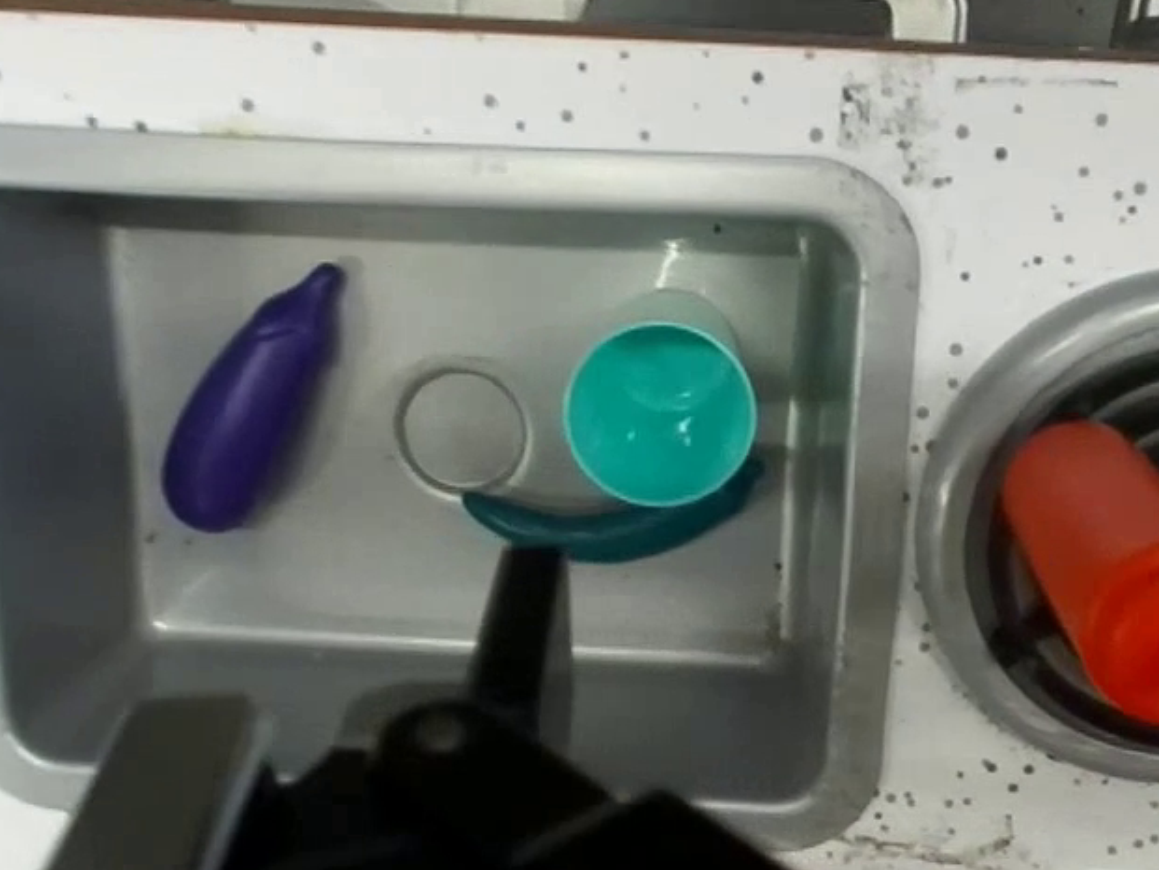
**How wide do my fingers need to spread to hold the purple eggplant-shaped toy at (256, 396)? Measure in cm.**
Approximately 3.2 centimeters

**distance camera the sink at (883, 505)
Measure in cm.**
Approximately 34.7 centimeters

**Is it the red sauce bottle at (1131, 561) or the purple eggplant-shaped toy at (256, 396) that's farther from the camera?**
The purple eggplant-shaped toy

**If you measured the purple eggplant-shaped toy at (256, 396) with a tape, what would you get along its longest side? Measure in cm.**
Approximately 8.4 centimeters

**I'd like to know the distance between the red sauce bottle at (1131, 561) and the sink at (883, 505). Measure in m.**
Approximately 0.098 meters

